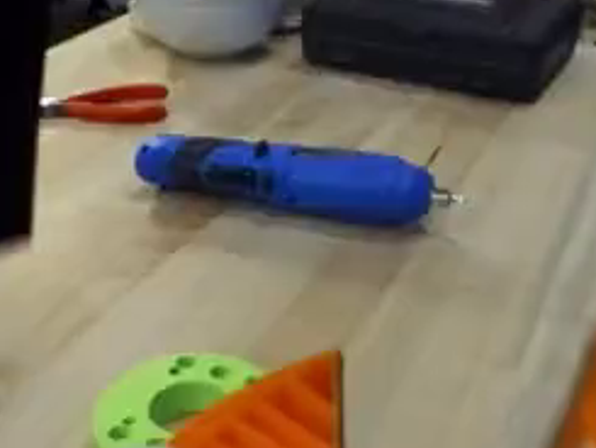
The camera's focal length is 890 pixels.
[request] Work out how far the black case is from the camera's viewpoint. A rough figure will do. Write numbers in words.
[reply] seventy-seven centimetres
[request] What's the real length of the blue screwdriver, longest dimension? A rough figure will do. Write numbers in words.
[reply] twenty-one centimetres
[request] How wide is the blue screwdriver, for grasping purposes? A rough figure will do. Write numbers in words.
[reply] five centimetres
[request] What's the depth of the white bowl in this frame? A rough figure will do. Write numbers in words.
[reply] seventy-eight centimetres
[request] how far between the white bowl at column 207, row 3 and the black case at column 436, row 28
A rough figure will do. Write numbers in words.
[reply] twenty centimetres
